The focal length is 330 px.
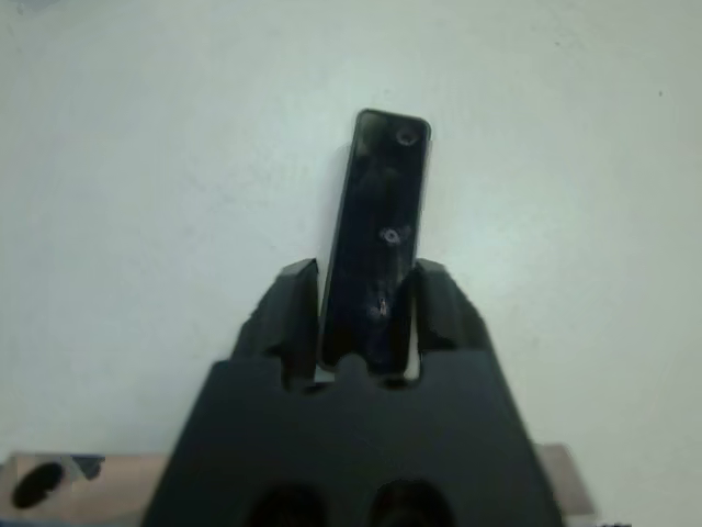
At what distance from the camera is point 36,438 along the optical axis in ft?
0.307

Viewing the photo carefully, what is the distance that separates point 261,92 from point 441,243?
0.090m

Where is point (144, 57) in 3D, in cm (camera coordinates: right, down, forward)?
(-8.4, -8.7, 12.4)

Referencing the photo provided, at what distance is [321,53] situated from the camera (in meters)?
0.132

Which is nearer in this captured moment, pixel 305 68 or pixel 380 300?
pixel 380 300

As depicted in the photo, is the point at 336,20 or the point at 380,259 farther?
the point at 336,20

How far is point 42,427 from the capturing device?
0.094 metres

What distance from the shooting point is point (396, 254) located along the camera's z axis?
105 mm

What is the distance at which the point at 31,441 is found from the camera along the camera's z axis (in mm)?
93

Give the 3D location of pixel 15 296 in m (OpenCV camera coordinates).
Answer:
(-0.110, 0.005, 0.101)

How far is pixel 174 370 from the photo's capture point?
0.334ft

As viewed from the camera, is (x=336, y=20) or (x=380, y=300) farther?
(x=336, y=20)

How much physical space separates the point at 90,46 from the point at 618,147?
0.718ft

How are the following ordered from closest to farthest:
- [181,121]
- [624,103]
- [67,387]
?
[67,387]
[181,121]
[624,103]

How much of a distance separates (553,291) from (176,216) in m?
0.137

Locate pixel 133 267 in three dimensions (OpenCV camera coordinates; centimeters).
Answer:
(-7.6, -0.5, 10.7)

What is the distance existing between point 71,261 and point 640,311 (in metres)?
0.201

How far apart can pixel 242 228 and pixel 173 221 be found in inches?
0.92

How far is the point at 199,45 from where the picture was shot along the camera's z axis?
12.7cm

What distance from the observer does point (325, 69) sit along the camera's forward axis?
131 mm

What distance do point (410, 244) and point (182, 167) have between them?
86mm

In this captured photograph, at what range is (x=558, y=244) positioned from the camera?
0.124 m

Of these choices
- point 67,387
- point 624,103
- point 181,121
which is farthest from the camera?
point 624,103
